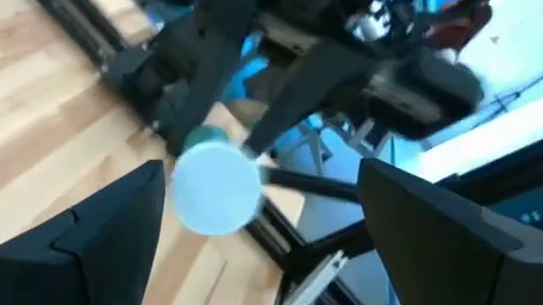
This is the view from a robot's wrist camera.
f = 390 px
For the TCP to aim directly at the white cap at (216, 187), the required in-plane correction is 0.5 inches left and 0.1 inches down.
